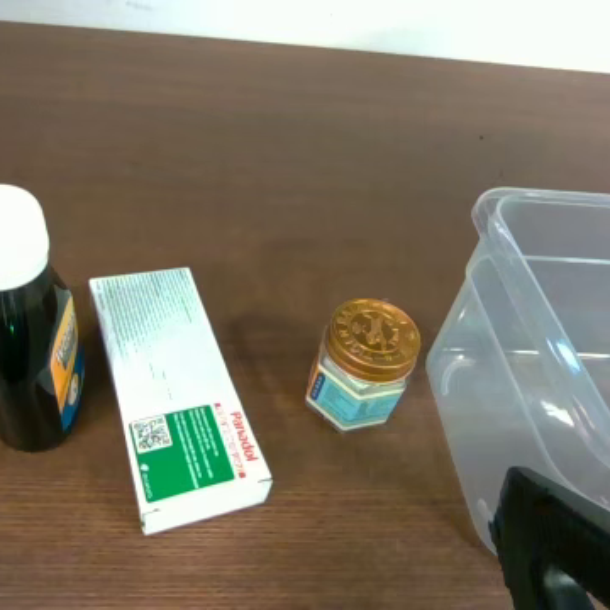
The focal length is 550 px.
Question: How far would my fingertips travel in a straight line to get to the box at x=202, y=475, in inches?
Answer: 4.6 inches

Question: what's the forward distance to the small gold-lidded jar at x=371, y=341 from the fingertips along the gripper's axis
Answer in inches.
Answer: 5.1 inches

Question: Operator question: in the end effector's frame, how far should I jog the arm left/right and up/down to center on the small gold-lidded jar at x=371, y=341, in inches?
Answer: 2.3 inches to the right and 1.7 inches down

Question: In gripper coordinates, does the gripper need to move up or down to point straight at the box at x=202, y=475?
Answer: down

